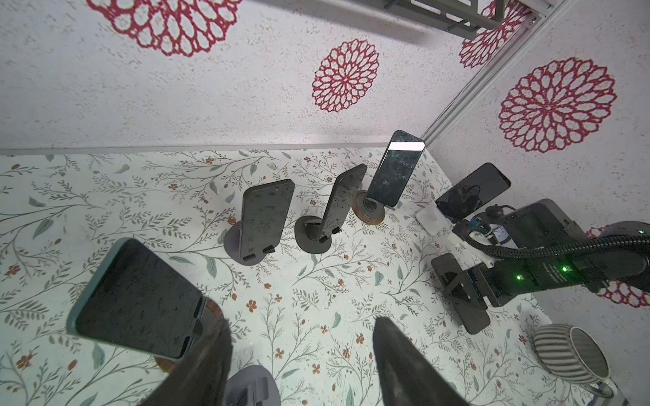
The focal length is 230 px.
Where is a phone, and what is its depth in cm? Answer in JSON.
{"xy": [400, 158], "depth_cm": 48.2}
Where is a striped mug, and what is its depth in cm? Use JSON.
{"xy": [569, 353], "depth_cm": 45.3}
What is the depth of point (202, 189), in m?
0.45
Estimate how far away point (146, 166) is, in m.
0.44
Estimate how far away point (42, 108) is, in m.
0.37
